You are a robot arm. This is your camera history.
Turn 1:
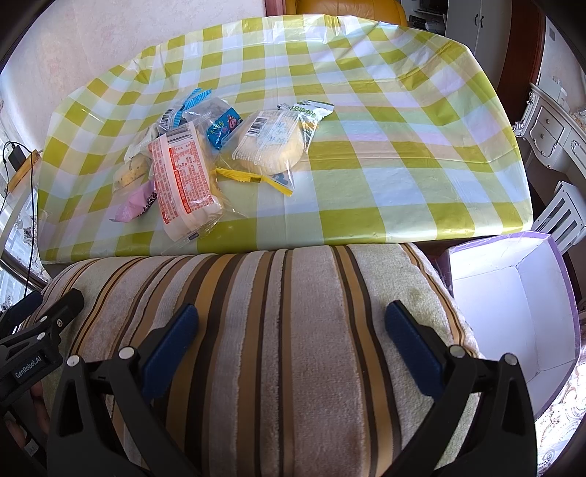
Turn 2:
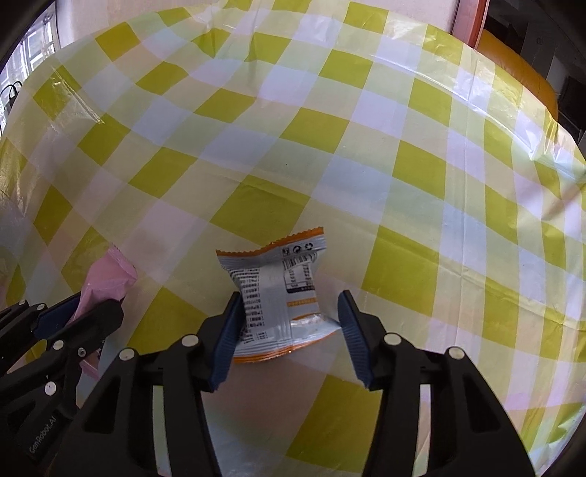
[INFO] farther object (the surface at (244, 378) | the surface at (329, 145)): The surface at (329, 145).
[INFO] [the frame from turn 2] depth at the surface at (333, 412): 4 in.
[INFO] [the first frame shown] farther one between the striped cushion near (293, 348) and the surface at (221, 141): The surface at (221, 141).
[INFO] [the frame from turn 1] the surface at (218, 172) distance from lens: 9 in.
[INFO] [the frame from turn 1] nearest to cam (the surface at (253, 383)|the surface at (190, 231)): The surface at (253, 383).
